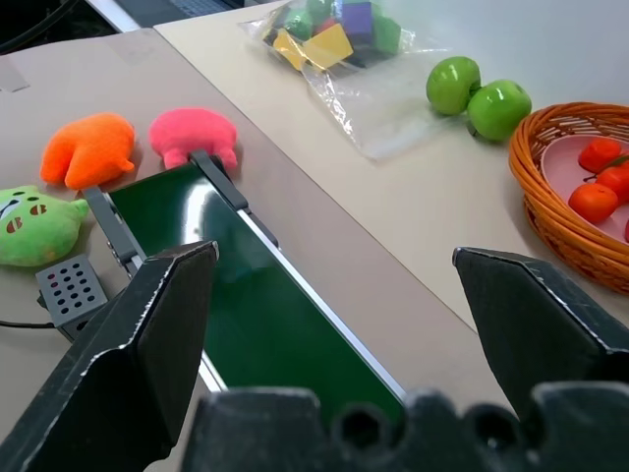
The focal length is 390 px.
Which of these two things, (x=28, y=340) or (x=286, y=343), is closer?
(x=286, y=343)

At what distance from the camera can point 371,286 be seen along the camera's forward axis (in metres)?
0.349

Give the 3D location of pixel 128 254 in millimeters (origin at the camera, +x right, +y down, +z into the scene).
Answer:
(-131, 15, 284)

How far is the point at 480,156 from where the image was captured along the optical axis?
1.587 feet

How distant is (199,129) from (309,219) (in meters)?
0.151

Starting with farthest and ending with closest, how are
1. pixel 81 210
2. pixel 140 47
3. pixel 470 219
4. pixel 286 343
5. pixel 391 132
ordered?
pixel 140 47 → pixel 391 132 → pixel 470 219 → pixel 81 210 → pixel 286 343

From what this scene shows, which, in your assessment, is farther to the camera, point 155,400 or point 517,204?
point 517,204

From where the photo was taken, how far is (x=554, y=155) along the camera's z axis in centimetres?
44.1

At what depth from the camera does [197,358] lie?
86 mm

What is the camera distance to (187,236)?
30.3cm

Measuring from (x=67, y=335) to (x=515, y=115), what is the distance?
1.663 feet

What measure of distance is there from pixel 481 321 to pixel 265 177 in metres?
0.364

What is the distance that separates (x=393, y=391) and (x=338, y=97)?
41.3cm

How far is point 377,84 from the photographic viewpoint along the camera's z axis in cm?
56.4

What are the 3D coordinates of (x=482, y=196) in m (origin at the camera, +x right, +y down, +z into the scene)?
(0.194, -0.042, 0.436)

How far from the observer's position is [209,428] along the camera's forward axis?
46mm

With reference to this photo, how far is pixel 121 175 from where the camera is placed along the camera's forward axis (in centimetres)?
41.0

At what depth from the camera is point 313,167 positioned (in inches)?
17.80

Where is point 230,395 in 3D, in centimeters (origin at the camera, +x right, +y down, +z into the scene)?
(-1.0, 2.1, 5.0)

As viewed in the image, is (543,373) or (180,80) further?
(180,80)

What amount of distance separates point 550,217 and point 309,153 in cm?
26.0

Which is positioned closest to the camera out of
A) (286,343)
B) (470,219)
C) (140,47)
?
(286,343)

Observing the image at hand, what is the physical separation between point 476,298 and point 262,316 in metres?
0.183
